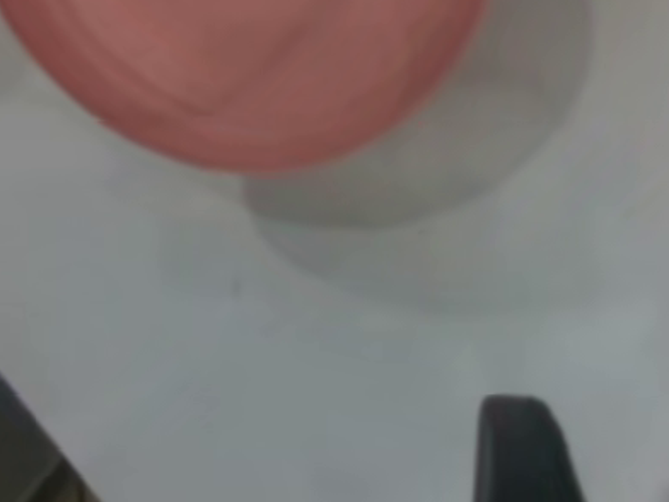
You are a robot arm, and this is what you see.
point (381, 205) depth estimate	41.6 cm
point (507, 169) to point (502, 21) straight line	6.4 cm
sensor-to-point (507, 169) distance	40.2 cm
point (502, 21) distance from lens	41.9 cm
